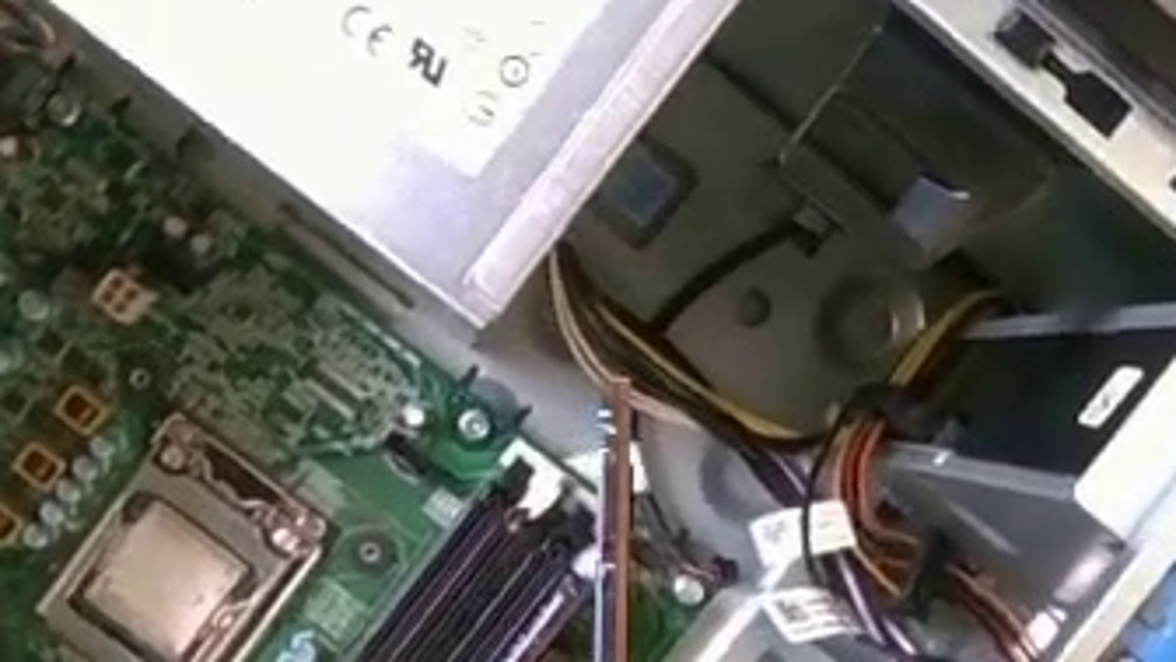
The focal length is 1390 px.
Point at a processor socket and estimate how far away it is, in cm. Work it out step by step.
Position in the image: (204, 544)
Edges: (105, 515), (259, 631)
Apparent size = sqrt((259 - 105)**2 + (631 - 515)**2) = 193 px
True size ~ 5.0 cm
Depth = focal length * true size / apparent size = 1390 * 5.0 / 193 = 36.0 cm
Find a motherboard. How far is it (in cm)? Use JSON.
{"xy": [120, 621], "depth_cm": 36.2}
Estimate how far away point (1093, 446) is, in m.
0.231
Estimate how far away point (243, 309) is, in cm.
35.8
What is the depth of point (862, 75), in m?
0.219
